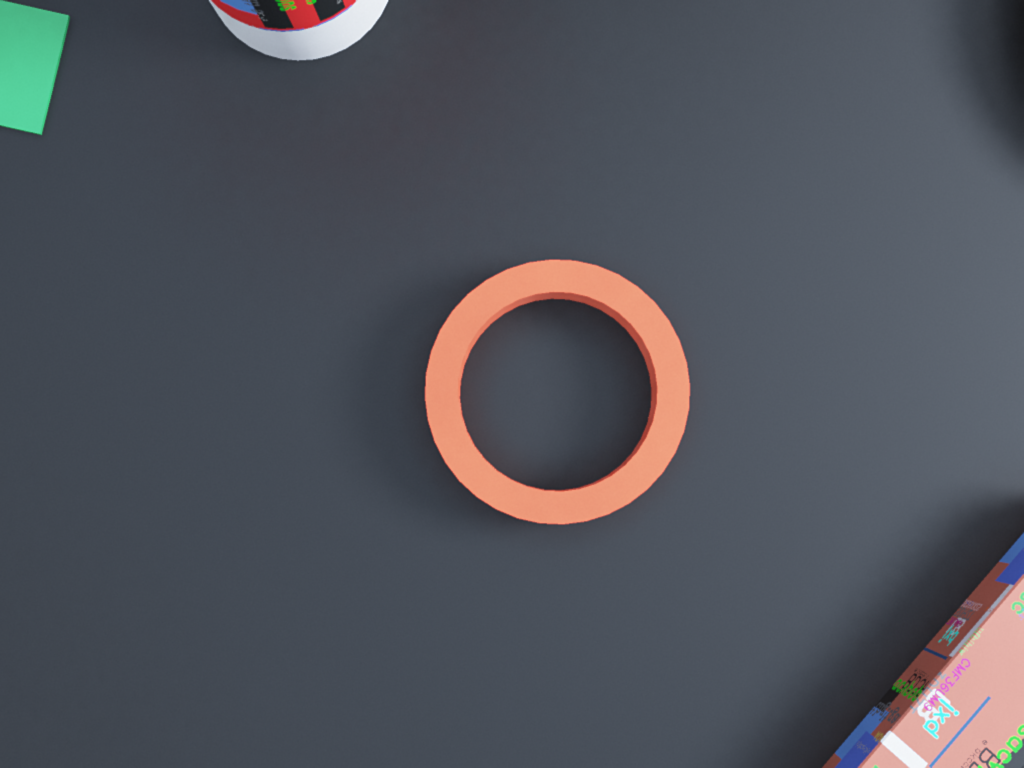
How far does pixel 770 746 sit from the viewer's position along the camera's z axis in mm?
589

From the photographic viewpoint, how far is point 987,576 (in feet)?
1.935

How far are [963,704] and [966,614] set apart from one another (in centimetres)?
3.9

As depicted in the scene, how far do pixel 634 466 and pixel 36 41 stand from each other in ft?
0.956

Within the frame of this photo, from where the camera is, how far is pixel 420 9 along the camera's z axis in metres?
0.604

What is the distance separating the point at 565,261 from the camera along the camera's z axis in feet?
1.885

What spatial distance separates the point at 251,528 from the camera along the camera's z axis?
0.593 m

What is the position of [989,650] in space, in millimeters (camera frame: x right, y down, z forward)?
(176, 98, 555)

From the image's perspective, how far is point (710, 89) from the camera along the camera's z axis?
60.2 cm

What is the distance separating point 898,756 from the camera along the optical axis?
553 mm

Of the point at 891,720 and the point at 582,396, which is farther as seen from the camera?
the point at 582,396

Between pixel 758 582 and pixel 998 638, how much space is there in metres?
0.092

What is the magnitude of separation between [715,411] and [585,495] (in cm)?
6.6

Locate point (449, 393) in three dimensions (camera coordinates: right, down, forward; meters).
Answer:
(-0.024, 0.004, 0.572)

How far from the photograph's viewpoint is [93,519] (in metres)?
0.593

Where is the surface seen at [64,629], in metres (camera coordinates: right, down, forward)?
(-0.176, 0.096, 0.591)

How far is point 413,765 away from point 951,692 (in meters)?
0.206

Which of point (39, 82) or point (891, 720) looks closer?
point (891, 720)

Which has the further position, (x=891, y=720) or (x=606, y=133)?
(x=606, y=133)

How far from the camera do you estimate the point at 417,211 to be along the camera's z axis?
60.0cm

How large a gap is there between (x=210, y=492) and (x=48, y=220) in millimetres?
126
